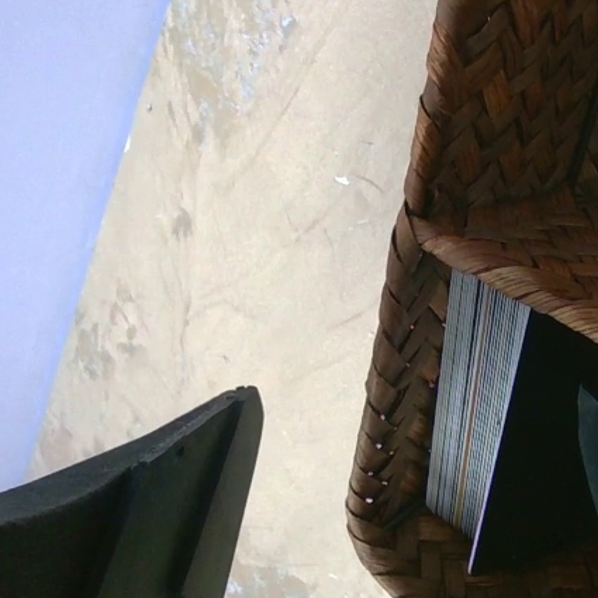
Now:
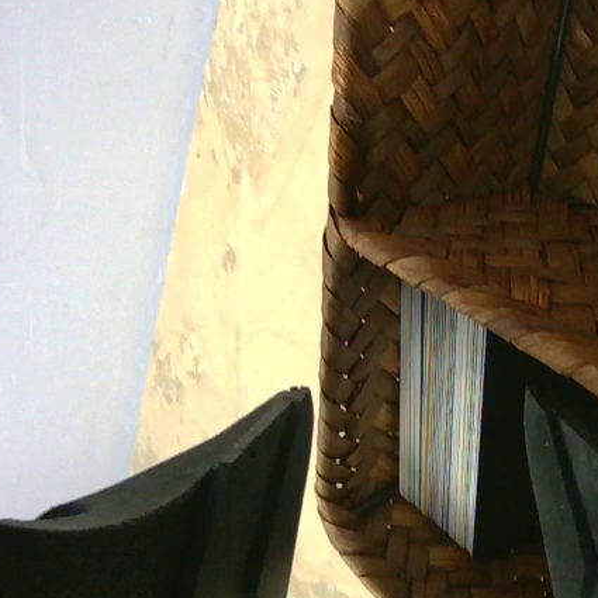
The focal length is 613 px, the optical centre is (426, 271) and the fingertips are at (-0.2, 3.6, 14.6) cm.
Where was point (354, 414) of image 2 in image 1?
[393, 425]
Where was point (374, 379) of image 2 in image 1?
[414, 387]
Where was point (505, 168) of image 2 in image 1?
[549, 169]
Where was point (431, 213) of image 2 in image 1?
[492, 214]
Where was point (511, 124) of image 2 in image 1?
[560, 124]
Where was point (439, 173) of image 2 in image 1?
[495, 172]
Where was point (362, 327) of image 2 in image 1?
[411, 333]
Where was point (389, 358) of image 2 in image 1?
[430, 365]
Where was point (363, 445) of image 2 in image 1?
[397, 457]
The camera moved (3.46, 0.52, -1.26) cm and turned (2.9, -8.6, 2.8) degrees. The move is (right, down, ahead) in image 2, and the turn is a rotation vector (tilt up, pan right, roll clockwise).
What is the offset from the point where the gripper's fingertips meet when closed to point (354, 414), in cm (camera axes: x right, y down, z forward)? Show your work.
Match in image 1: (393, 425)
Lens distortion: small
Without the rotation = (393, 425) rotated by (-2.9, 8.6, -2.8) degrees = (494, 458)
Parallax in x = 494 - 354 = 140 px
Pixels from centre = 494 - 426 = 68 px
Depth = (focal length * move right - pixels from centre * move ahead) / parallax = (613 * 3.46 - 68 * (-1.26)) / 140 = (2120.98 - (-85.68)) / 140 = 2206.66 / 140 = 15.8 cm
Right of the camera = (x - centre x) * depth / focal length = (354 - 426) * 15.8 / 613 = -1.9 cm
Down from the camera = (y - centre y) * depth / focal length = (414 - 271) * 15.8 / 613 = 3.7 cm
Offset = (right, down, depth) - fingertips = (-1.9, 3.7, 15.8) - (-0.2, 3.6, 14.6) = (-1.7, 0.1, 1.2) cm
Between the fingers? maybe
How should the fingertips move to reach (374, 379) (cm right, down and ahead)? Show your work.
Match in image 1: (414, 387)
Lens distortion: small
Without the rotation = (414, 387) rotated by (-2.9, 8.6, -2.8) degrees = (513, 419)
Parallax in x = 513 - 374 = 139 px
Pixels from centre = 513 - 426 = 87 px
Depth = (focal length * move right - pixels from centre * move ahead) / parallax = (613 * 3.46 - 87 * (-1.26)) / 139 = (2120.98 - (-109.62)) / 139 = 2230.6 / 139 = 16.0 cm
Right of the camera = (x - centre x) * depth / focal length = (374 - 426) * 16.0 / 613 = -1.4 cm
Down from the camera = (y - centre y) * depth / focal length = (379 - 271) * 16.0 / 613 = 2.8 cm
Offset = (right, down, depth) - fingertips = (-1.4, 2.8, 16.0) - (-0.2, 3.6, 14.6) = (-1.2, -0.8, 1.4) cm
Between the fingers? no
